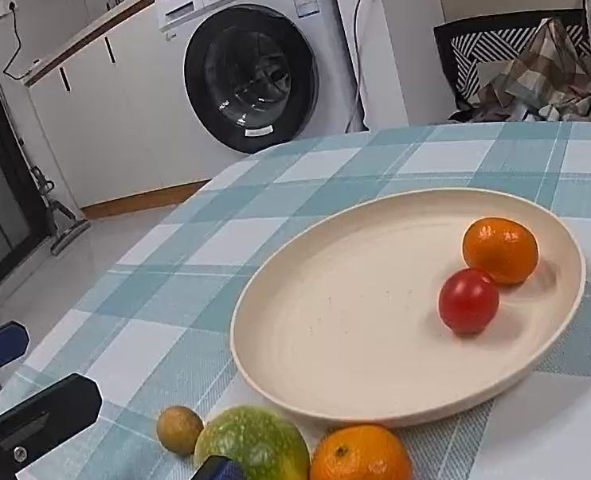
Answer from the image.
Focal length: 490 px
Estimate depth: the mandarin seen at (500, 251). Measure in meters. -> 0.238
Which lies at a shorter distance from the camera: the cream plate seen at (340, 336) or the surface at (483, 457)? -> surface at (483, 457)
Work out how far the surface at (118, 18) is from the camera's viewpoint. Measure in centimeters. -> 176.6
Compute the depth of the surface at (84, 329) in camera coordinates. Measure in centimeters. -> 42.5
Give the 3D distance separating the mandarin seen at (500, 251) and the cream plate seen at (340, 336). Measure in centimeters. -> 10.1
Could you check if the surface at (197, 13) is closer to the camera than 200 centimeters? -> yes
